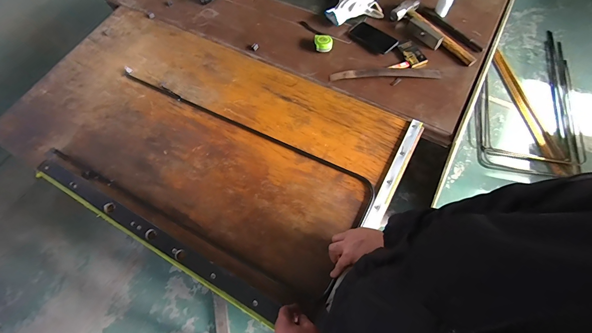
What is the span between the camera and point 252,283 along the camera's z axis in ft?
2.226

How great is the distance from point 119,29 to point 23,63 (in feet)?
4.438

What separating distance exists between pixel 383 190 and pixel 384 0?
0.790 metres

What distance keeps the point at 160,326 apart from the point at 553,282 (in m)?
1.530

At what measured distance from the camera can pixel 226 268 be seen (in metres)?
0.696

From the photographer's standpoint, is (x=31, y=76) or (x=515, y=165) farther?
(x=31, y=76)

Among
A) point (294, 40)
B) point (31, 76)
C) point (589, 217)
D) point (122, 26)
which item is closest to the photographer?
point (589, 217)

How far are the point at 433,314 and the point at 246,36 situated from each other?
973mm

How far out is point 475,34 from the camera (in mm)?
933

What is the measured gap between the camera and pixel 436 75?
2.863ft

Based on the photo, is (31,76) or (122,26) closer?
(122,26)

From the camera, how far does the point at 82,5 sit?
1.954m

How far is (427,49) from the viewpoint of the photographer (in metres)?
0.902

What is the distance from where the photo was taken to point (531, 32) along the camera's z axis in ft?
6.219

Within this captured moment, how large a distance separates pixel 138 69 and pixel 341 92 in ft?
2.228

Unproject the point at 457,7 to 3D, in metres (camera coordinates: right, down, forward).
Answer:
(0.549, -0.541, 0.981)

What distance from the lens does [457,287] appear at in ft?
0.817

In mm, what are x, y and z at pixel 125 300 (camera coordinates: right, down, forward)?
(-823, 648, 1389)

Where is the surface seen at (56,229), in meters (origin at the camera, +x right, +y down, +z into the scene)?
(-1.232, 0.322, 1.485)

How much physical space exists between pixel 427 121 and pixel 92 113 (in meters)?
1.023

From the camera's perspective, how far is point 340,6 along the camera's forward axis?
964 millimetres

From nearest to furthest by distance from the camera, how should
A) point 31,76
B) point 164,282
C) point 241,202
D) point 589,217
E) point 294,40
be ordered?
point 589,217 → point 241,202 → point 294,40 → point 164,282 → point 31,76

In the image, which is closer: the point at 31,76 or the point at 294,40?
the point at 294,40
